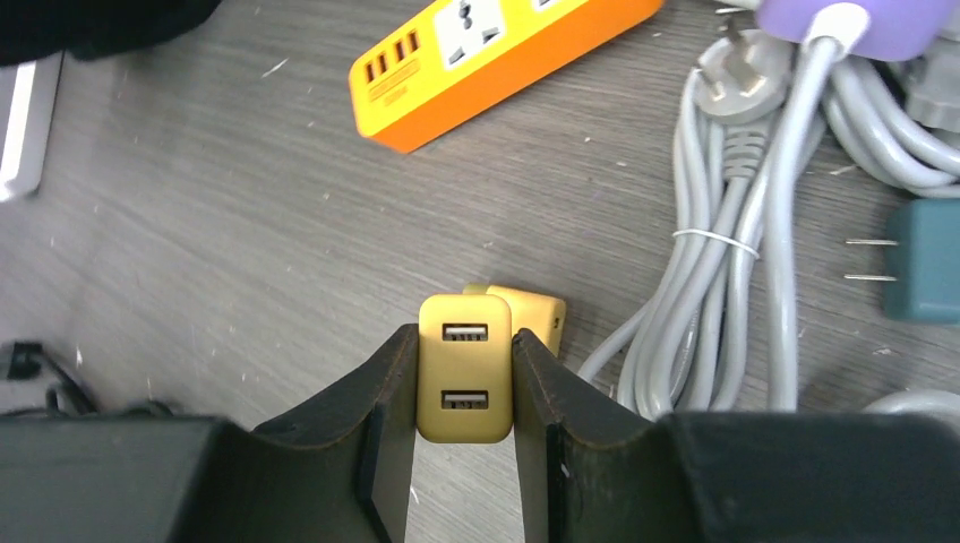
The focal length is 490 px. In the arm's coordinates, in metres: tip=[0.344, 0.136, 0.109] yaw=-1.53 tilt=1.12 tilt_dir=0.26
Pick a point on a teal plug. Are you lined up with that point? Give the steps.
Teal plug: pixel (922, 243)
Where the gripper would land if lowered vertically: (464, 336)
Gap right in the image ≈ 0.136 m
Gap up in the image ≈ 0.029 m
Image right, in the arm's axes = (cos(yaw), sin(yaw)) = (cos(-1.53), sin(-1.53)) = (0.041, -0.999)
Image up, in the arm's axes = (-sin(yaw), cos(yaw)) = (0.999, 0.041)
Move = gap right * image right + gap up * image up = 0.136 * (0.041, -0.999) + 0.029 * (0.999, 0.041) = (0.035, -0.135) m
Target = tip + move = (0.344, 0.136) + (0.035, -0.135) = (0.379, 0.001) m
Length of the move = sqrt(0.035^2 + (-0.135)^2) = 0.139 m
Lined up (within 0.02 m)? 0.139 >= 0.02, so no
